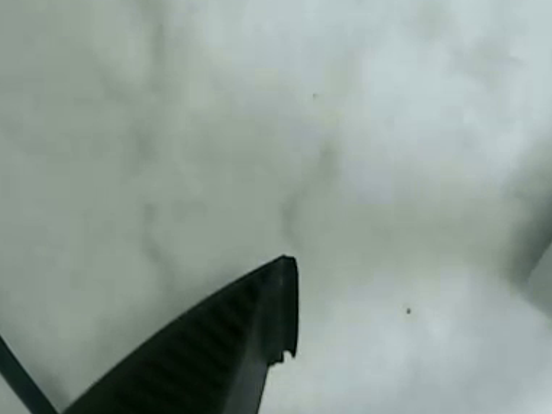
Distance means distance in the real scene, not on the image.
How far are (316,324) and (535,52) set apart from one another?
0.071m

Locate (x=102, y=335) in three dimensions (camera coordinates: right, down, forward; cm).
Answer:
(-3.7, 2.7, 14.4)

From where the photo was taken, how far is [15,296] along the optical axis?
5.70 inches

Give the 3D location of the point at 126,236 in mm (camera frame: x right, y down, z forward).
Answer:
(-31, 6, 141)

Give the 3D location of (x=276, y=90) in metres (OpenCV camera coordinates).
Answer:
(0.000, -0.024, 0.134)

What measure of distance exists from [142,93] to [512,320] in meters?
0.090

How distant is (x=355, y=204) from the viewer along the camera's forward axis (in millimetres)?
135

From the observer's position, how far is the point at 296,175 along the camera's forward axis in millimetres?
136

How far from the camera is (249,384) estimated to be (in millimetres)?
108

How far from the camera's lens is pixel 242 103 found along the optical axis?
135 millimetres

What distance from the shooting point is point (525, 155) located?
5.15 inches

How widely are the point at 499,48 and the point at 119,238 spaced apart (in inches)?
3.43

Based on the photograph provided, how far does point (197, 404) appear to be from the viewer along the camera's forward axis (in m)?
0.093

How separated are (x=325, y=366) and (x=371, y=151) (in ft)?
0.154

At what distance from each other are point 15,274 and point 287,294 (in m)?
0.061

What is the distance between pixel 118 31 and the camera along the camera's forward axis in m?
0.135

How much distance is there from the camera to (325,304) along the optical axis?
0.139m

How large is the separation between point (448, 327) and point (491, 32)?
61 millimetres
